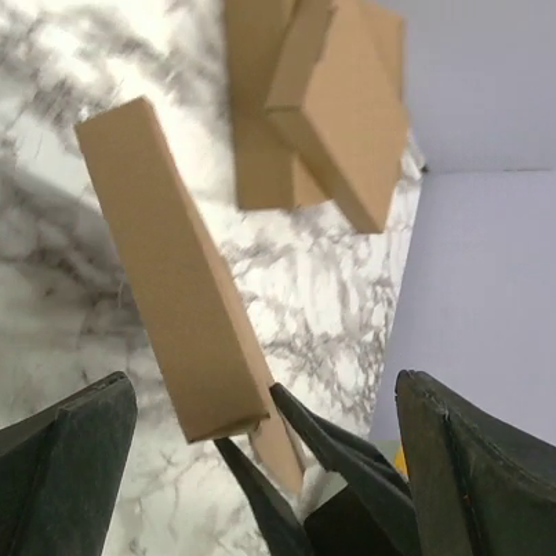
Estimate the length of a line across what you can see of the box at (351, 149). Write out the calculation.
Real span ~ 21.6 cm
Endpoints: (295, 9), (383, 230)
Span in pixels = sqrt((383 - 295)**2 + (230 - 9)**2) = 238 px
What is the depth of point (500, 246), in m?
0.89
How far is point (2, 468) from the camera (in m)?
0.08
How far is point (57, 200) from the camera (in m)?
0.33
